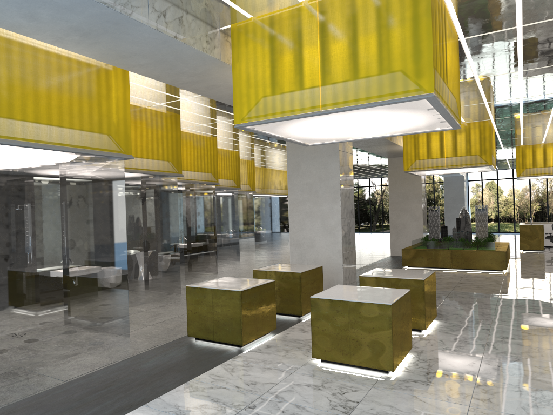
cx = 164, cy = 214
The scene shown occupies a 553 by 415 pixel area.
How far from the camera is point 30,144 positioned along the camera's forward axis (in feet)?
25.9

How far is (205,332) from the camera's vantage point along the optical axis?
927cm

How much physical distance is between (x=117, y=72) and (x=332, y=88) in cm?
456

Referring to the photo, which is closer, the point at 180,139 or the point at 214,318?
the point at 214,318

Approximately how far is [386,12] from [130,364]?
6880mm

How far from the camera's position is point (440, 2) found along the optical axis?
6.94 meters

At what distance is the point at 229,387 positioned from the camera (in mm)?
6943

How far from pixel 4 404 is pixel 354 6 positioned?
7.72 m

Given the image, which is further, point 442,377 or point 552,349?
point 552,349

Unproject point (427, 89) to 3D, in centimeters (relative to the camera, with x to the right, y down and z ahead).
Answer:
(358, -170, 626)

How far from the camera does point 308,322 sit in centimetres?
1086

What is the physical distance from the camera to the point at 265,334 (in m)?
9.53

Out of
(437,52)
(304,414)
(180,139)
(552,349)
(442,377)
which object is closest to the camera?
(304,414)

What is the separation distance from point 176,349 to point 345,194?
788 cm

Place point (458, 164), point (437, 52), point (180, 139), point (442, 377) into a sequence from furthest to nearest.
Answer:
point (458, 164) > point (180, 139) > point (442, 377) > point (437, 52)

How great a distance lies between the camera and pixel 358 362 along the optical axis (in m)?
7.46

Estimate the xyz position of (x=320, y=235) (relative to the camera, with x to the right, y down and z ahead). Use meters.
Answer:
(4.70, 0.63, 13.89)

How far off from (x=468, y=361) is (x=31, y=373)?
24.3 ft

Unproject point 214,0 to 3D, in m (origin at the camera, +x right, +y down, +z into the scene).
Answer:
(0.78, -3.29, 7.09)

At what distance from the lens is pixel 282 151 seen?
25111 millimetres

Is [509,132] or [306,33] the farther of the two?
[509,132]

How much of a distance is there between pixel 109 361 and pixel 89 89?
5.18m

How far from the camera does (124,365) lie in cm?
811
